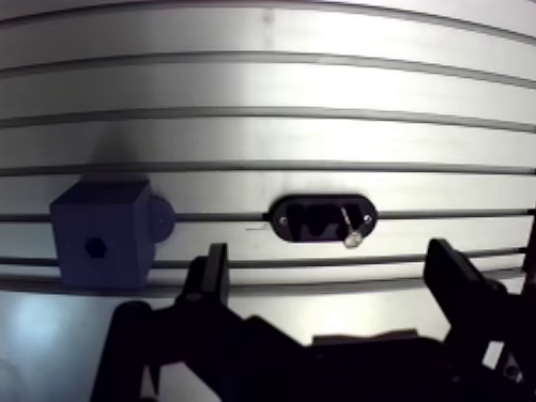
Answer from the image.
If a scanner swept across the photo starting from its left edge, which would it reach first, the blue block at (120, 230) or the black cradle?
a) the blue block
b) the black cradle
a
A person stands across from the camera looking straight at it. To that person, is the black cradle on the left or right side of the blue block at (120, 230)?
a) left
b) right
a
